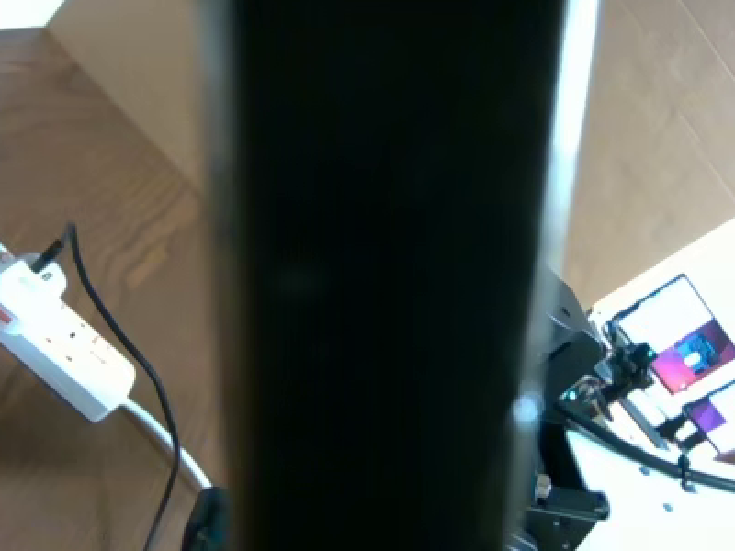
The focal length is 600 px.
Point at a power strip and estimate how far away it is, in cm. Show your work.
Pixel: (6, 294)
Opposite edges: (3, 344), (63, 274)
Size in the image = sqrt((63 - 3)**2 + (344 - 274)**2) = 92 px
Actual size ~ 7.2 cm
Depth = focal length * actual size / size in the image = 600 * 7.2 / 92 = 47.0 cm
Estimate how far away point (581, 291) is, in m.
0.867
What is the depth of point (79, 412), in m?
0.511
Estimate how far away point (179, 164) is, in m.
0.887
